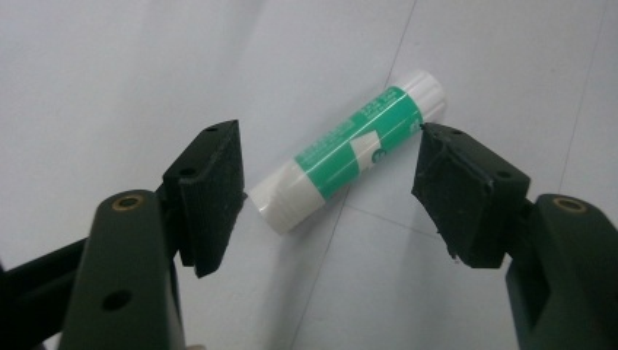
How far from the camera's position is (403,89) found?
0.138 meters

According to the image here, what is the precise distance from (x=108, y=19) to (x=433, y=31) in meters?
0.189

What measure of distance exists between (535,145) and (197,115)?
171 mm

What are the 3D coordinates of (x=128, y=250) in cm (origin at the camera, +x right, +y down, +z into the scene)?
(-3.5, 1.5, 6.2)

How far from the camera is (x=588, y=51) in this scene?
15.7cm

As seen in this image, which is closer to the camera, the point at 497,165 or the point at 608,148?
the point at 497,165

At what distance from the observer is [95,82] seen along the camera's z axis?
0.182m

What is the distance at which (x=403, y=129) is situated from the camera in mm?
138

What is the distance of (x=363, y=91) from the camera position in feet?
0.538

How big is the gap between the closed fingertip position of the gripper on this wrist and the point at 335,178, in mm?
31

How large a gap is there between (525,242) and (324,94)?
0.118 m

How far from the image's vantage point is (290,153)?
162 millimetres

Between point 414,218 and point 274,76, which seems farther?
point 274,76

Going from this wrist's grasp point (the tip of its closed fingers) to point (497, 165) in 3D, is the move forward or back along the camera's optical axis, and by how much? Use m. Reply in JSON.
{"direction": "back", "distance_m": 0.028}

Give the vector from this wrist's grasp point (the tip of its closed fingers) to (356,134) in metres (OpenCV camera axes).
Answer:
(0.015, -0.013, 0.027)

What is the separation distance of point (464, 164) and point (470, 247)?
22mm

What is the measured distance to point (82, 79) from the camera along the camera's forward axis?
183 mm

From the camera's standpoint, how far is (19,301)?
0.061m

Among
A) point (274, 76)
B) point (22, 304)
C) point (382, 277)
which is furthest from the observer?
point (274, 76)

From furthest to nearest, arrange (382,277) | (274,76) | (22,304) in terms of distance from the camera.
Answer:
(274,76) > (382,277) > (22,304)

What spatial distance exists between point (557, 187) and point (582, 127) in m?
0.032

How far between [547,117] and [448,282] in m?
0.093

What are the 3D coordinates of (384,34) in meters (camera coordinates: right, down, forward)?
(0.040, -0.076, 0.169)

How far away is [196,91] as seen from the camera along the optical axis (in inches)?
6.86

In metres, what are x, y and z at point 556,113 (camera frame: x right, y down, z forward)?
(0.120, -0.030, 0.152)

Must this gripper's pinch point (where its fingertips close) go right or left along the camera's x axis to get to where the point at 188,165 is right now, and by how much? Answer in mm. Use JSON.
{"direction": "left", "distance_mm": 35}

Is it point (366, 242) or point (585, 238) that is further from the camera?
point (366, 242)
